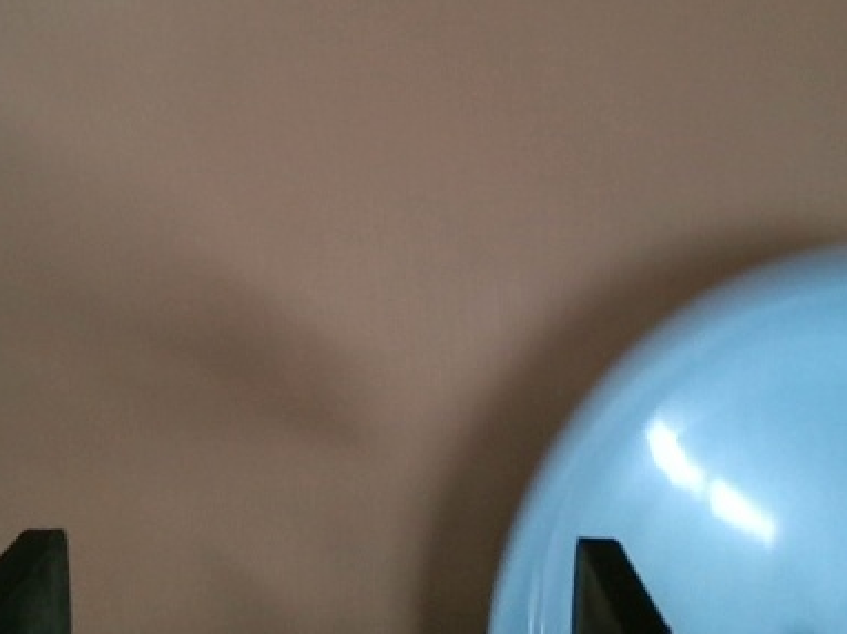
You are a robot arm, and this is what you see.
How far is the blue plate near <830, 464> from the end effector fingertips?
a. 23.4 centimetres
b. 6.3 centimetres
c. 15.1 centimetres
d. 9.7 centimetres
c. 15.1 centimetres
